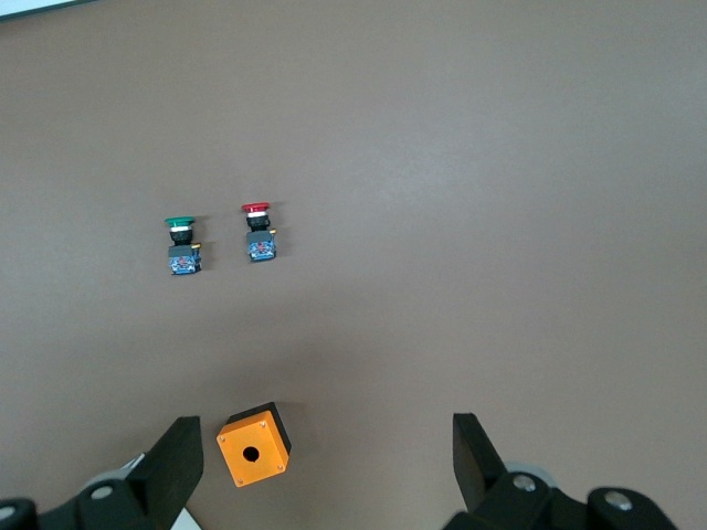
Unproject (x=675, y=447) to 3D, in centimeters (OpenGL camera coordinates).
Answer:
(48.9, -27.7, -64.8)

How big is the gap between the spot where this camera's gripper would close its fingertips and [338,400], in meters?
0.490

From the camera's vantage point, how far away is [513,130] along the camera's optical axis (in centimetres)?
59.7

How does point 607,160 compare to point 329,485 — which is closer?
point 607,160

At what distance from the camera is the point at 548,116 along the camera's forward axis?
1.953 ft

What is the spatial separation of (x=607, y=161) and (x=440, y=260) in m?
0.274

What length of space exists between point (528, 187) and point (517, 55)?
18.1 centimetres

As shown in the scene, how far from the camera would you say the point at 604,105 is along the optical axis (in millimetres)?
594

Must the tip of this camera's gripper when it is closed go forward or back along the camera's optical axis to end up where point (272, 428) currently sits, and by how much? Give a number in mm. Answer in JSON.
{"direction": "forward", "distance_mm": 417}

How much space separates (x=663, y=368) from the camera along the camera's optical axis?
2.082ft

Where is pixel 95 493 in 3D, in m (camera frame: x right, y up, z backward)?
(-0.063, -0.055, -0.103)

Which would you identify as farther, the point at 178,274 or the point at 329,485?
the point at 329,485

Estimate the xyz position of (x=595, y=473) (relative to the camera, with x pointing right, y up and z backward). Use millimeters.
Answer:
(369, -318, -651)

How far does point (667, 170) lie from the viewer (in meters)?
0.604

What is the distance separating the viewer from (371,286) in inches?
24.29

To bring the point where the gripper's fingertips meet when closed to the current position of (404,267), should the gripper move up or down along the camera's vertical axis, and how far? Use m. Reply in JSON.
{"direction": "up", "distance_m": 0.058}

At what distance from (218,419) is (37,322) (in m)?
0.297

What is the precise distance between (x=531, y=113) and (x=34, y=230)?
2.366 feet

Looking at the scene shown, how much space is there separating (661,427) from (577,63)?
0.554 meters

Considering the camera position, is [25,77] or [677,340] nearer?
[25,77]

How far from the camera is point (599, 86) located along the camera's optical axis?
0.591 m

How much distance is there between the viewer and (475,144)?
59.8 cm

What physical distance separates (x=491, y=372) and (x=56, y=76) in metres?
0.743

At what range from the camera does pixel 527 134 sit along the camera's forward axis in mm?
597

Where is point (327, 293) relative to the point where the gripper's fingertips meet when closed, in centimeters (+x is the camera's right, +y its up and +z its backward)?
(-3.0, 2.2, -45.3)
